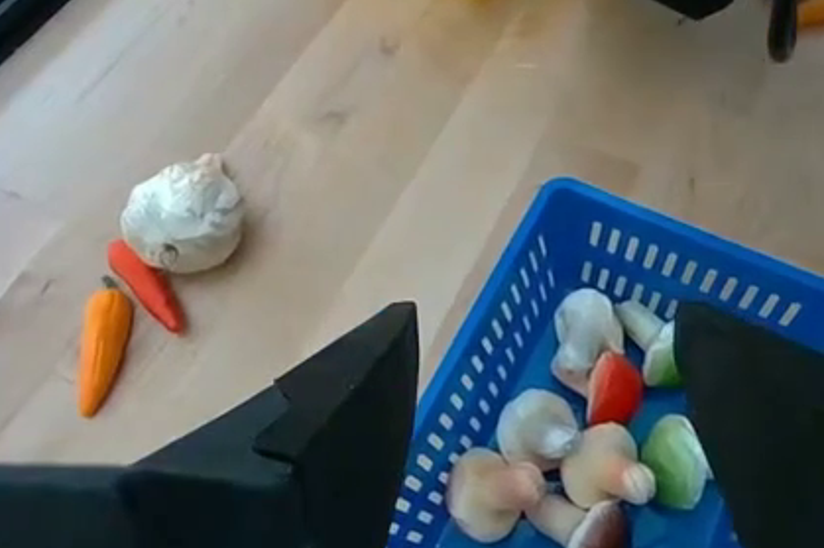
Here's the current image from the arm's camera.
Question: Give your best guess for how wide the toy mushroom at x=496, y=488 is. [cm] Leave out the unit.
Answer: 3

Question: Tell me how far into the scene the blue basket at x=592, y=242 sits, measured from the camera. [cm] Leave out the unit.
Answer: 23

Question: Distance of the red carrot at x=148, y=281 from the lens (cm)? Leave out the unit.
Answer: 27

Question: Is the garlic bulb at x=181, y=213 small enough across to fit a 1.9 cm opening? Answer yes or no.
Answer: No

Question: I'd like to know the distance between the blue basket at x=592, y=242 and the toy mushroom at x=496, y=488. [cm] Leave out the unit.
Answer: 9

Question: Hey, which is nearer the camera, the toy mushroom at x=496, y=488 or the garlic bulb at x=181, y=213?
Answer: toy mushroom

